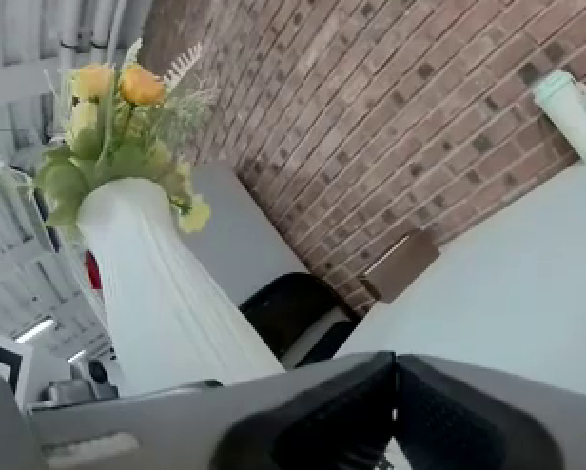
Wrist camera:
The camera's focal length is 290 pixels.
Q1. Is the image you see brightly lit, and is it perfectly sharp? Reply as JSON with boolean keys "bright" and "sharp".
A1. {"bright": true, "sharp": false}

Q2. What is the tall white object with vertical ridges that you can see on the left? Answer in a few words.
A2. A vase of flowers

Q3. Checking: how far is the vase at (155, 288) from my camera right now (centimetres)? Format: JSON
A3. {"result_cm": 18.2}

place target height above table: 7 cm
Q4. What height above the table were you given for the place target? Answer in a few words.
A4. 7 cm

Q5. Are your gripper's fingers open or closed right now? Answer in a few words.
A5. Closed, tips together

